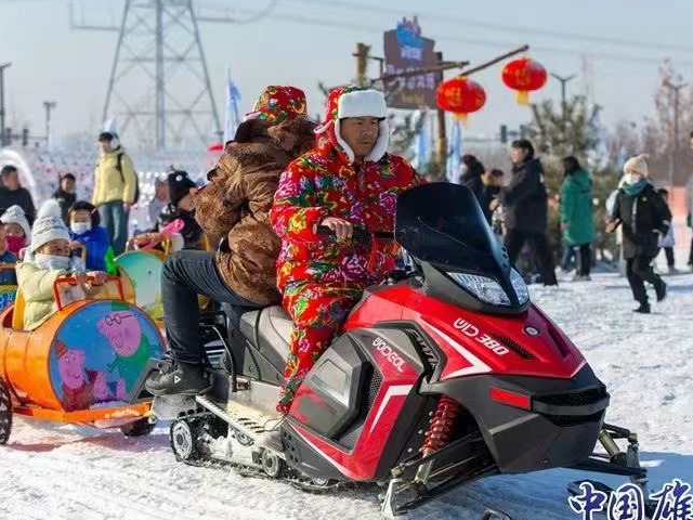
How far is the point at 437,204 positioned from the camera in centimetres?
409

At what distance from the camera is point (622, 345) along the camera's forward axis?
8947 mm

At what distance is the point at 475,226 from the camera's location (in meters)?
4.07

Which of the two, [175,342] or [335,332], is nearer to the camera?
[335,332]

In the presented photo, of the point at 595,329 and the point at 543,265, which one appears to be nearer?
the point at 595,329

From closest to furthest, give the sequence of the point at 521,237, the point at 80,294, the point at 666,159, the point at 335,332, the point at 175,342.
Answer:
1. the point at 335,332
2. the point at 175,342
3. the point at 80,294
4. the point at 521,237
5. the point at 666,159

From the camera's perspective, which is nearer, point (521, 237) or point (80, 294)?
point (80, 294)

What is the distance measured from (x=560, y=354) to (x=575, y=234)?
37.0 feet

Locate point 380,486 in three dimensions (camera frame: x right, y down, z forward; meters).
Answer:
(0.15, 0.98, 4.72)

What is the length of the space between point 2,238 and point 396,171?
3.72 m

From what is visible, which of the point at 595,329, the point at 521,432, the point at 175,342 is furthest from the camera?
the point at 595,329

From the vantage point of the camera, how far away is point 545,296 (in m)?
12.6

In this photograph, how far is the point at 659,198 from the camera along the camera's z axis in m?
10.9

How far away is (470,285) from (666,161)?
53521mm

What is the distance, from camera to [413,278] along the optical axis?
4.12m

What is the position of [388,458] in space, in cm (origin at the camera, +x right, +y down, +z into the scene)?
(15, 73, 401)

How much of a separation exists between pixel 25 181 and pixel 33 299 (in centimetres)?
1796

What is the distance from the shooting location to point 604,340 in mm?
9196

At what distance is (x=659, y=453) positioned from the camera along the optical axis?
5324 mm

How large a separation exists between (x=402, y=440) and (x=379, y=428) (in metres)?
0.09

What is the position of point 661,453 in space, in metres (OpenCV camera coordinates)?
(1.54, 0.94, 5.32)

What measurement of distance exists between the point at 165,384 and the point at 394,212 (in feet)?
5.23

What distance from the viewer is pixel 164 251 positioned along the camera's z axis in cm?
964
